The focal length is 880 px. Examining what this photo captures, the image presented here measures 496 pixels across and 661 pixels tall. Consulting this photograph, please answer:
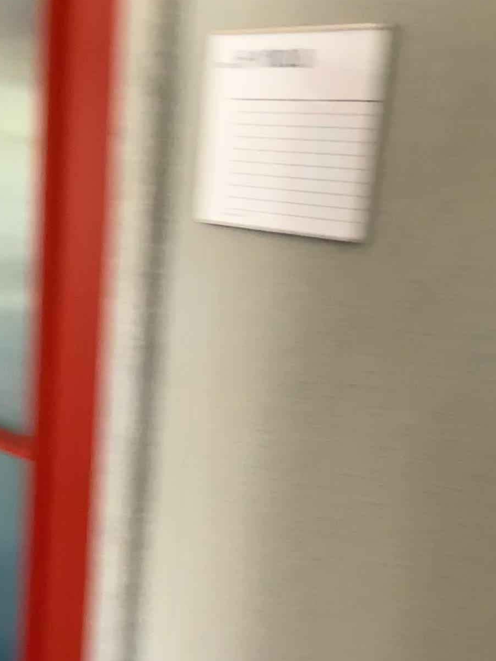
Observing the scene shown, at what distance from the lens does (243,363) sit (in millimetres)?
1022

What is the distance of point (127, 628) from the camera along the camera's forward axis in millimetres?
1158

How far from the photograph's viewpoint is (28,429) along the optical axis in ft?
4.36

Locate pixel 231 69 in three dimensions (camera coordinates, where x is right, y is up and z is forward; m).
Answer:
(-0.02, 0.29, 0.99)

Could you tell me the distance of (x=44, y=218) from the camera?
1.18m

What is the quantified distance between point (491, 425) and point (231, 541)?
361 millimetres

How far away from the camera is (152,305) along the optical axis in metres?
1.08

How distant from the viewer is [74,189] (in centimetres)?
121

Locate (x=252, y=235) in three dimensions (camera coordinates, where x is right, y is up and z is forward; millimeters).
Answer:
(4, 108, 1006)

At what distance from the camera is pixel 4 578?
1.53 meters

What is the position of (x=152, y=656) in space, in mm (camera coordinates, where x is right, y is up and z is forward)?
(-127, -436, 1153)

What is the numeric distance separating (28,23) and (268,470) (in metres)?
1.59

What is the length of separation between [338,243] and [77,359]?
48cm

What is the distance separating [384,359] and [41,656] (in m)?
0.85

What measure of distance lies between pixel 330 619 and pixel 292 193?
48cm

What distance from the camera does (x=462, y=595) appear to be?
34.9 inches

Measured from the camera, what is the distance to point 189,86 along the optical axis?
3.34 feet

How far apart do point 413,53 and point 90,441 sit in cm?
70
